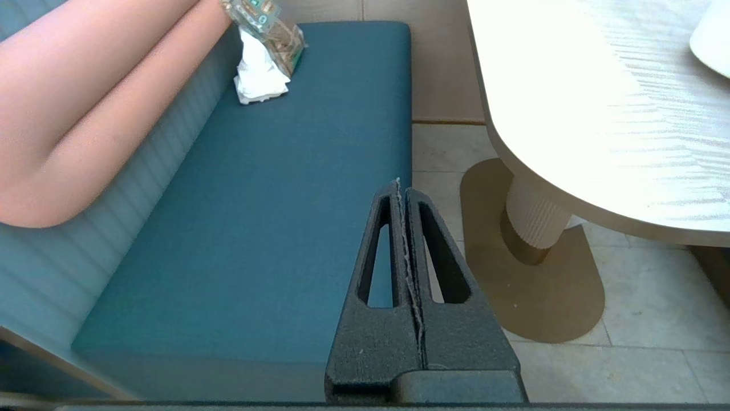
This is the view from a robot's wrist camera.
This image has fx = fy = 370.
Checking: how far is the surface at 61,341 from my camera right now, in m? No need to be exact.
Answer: Approximately 0.61 m.
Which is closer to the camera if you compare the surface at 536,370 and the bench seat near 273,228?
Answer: The bench seat near 273,228 is nearer.
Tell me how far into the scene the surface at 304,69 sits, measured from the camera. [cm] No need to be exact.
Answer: About 111 cm from the camera.
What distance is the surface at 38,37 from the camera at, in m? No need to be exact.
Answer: That's 0.51 m.
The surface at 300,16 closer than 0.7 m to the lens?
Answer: No.
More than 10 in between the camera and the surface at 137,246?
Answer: Yes.
